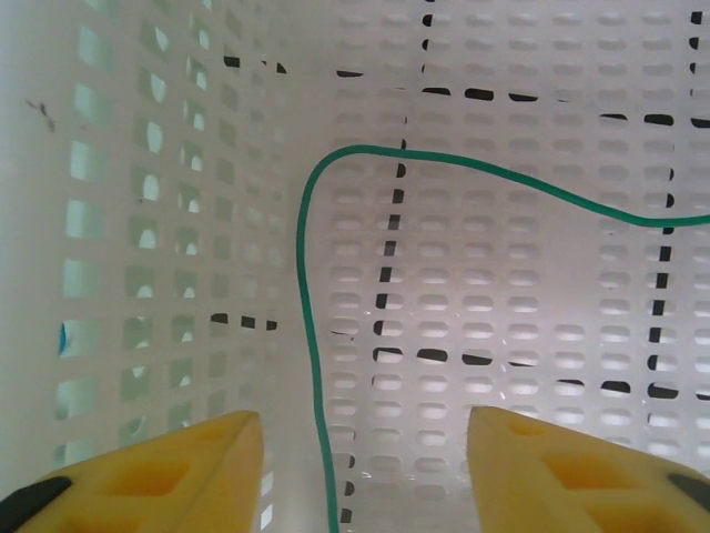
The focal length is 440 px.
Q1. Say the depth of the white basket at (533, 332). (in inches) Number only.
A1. 6.1

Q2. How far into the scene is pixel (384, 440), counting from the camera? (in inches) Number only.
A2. 6.1

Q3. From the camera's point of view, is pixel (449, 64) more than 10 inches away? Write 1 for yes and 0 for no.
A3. 0

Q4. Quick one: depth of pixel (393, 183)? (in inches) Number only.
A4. 6.4

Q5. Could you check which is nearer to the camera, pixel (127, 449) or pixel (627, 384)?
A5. pixel (127, 449)

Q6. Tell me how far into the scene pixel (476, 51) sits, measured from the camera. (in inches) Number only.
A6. 6.4

